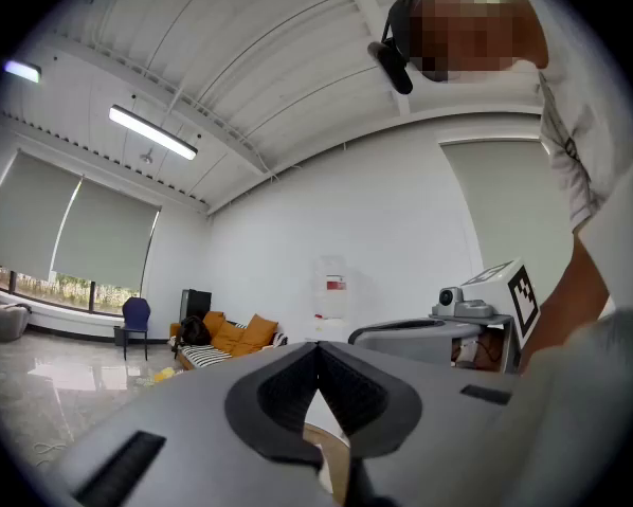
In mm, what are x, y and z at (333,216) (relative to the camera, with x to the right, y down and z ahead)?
(173, -370, 1568)

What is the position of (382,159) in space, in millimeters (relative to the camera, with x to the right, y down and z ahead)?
(677, -975, 1455)

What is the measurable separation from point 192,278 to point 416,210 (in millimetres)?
3768

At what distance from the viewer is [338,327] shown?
37.30 inches

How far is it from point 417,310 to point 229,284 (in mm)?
2385

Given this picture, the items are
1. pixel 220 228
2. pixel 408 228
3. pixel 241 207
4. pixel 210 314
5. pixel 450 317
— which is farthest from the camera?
pixel 220 228

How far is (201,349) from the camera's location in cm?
137.2

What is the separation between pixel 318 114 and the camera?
4.928 feet

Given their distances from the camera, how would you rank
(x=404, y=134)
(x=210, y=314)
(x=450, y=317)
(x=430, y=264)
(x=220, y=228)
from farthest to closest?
(x=220, y=228) → (x=210, y=314) → (x=404, y=134) → (x=430, y=264) → (x=450, y=317)

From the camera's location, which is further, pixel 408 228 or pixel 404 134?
pixel 404 134

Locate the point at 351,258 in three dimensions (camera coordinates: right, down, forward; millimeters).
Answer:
(306, 45, 1359)

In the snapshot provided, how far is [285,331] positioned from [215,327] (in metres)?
1.125

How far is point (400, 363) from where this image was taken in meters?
0.064

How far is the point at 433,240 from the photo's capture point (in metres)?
1.053

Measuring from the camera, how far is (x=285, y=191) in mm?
2087

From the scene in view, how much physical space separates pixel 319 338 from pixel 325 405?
0.490 meters

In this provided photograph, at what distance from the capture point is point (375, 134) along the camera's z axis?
158.3 cm

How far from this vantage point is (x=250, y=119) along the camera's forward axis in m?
1.499

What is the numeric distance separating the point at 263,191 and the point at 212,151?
970 millimetres

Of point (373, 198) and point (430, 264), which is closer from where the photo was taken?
point (430, 264)

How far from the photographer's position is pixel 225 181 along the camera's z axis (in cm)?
253.3

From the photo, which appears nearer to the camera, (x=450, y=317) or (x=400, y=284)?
(x=450, y=317)

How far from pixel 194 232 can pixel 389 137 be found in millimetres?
3765
